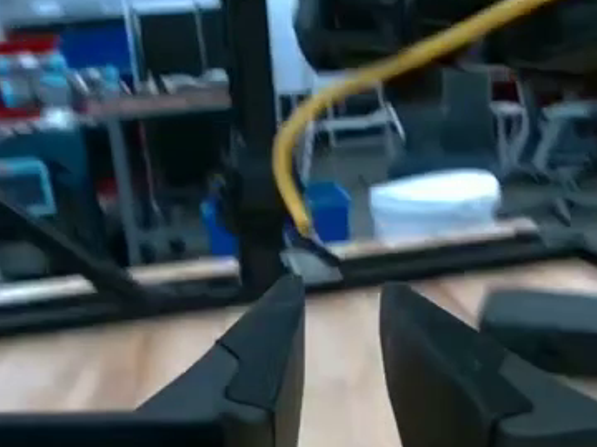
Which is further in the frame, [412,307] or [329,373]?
[329,373]

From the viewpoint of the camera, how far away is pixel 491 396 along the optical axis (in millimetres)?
64

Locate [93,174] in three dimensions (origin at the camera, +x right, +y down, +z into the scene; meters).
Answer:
(-0.910, -0.218, 2.362)

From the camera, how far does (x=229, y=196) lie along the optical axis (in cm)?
54.7

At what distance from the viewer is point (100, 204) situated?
2.44m

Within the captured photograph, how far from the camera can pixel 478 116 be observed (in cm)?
283.1

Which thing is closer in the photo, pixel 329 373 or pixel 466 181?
pixel 329 373

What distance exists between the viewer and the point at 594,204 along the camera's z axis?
3396mm

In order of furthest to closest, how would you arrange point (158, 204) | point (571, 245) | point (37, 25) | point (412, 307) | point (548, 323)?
point (37, 25), point (158, 204), point (571, 245), point (548, 323), point (412, 307)

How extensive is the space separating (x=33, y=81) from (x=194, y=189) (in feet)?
3.19

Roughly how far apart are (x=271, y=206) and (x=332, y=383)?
0.20 meters

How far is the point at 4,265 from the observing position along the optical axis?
7.779ft

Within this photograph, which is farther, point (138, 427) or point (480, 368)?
point (480, 368)

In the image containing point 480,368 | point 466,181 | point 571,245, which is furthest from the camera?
point 466,181

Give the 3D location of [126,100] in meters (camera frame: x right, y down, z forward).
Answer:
(-0.698, -0.502, 2.155)

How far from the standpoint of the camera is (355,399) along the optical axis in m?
0.39

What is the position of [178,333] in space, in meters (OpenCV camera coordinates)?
(-0.118, 0.108, 0.526)

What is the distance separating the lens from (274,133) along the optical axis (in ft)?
1.75

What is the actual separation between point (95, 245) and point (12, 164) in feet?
1.57

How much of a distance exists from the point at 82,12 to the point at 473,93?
2.93 m

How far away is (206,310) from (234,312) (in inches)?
1.24

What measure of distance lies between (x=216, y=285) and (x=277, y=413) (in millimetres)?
539

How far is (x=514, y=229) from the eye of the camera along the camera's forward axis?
70.0 centimetres
